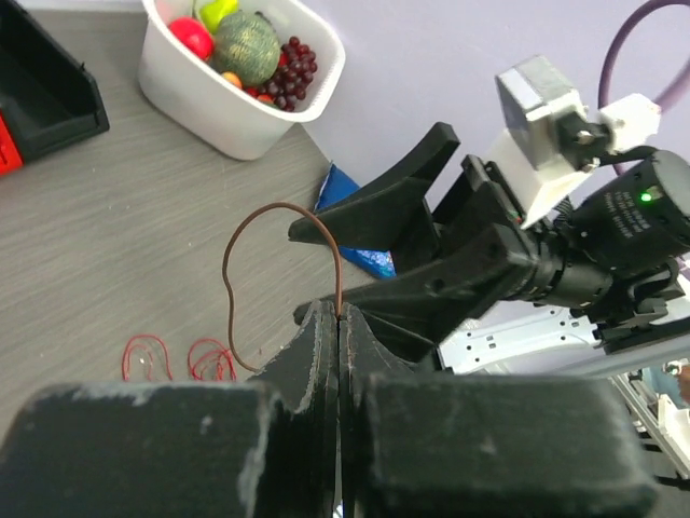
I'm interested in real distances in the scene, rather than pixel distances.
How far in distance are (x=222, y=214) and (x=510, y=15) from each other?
0.533 metres

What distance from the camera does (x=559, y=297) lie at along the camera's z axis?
0.273m

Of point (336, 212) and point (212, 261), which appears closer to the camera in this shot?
point (336, 212)

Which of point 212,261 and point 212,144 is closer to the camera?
point 212,261

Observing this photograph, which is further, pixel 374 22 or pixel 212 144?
pixel 374 22

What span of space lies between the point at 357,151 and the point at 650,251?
27.66 inches

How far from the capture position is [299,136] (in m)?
0.837

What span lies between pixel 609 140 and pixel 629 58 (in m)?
0.537

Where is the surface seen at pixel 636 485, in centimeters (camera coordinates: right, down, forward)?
(2.0, 1.5, 2.9)

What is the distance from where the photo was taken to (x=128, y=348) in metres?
0.478

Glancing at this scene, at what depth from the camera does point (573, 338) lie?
51.4 centimetres

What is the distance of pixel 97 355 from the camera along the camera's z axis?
455 millimetres

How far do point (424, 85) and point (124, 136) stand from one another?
0.500 metres

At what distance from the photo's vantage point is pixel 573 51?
24.25 inches

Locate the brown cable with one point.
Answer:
(281, 204)

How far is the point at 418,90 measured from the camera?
0.762m

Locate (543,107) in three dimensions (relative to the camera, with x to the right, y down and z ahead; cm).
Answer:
(8.7, -6.8, 18.6)

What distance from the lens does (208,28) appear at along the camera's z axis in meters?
0.735
